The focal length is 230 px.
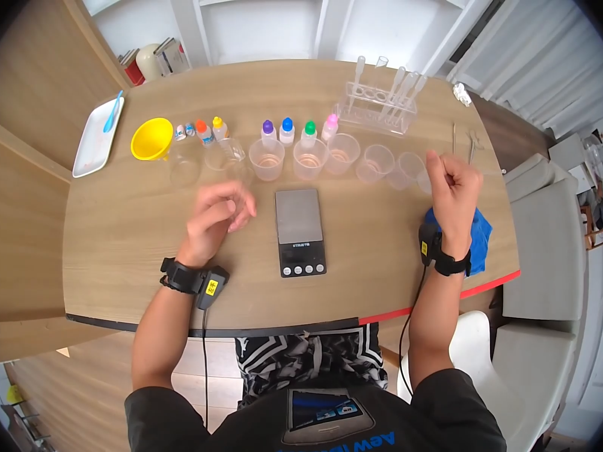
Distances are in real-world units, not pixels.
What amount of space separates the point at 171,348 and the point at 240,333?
116 mm

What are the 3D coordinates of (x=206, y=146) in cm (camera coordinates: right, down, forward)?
(-17.7, -14.9, 39.2)

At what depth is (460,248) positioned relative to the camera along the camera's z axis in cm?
26.2

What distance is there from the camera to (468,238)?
25.7cm

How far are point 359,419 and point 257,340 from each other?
28.5 cm

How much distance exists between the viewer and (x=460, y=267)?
0.267 metres

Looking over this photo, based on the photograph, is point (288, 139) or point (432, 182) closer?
point (432, 182)

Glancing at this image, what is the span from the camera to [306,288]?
35.6 centimetres

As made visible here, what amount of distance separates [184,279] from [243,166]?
21.4cm

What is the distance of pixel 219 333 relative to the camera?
33.4cm

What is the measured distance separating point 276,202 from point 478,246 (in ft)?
1.331

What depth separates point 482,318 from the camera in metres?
0.646

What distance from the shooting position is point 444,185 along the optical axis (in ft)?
0.785

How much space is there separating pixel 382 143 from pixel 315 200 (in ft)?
0.722

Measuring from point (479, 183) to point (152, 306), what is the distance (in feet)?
1.538

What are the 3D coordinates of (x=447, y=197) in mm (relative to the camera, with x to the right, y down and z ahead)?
(176, -35, 238)

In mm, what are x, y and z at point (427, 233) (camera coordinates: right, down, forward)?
(192, 11, 318)

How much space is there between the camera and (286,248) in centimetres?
35.4

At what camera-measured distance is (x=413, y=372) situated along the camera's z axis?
0.321m
